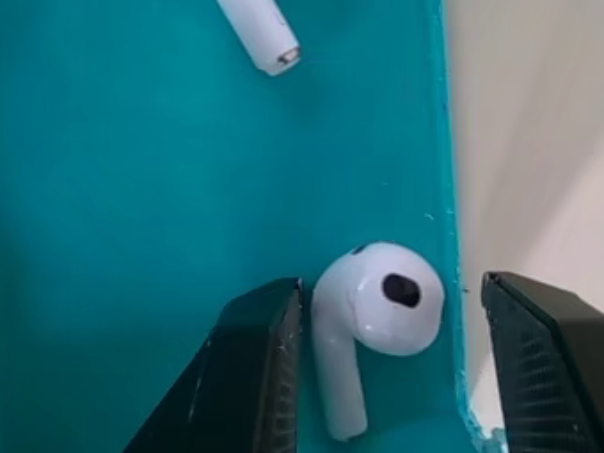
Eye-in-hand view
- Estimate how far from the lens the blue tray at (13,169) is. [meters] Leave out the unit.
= 0.100
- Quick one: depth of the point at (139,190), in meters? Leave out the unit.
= 0.102
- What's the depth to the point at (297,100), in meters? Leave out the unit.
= 0.101
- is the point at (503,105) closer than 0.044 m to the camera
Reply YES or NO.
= NO
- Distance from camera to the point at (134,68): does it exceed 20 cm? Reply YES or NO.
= NO
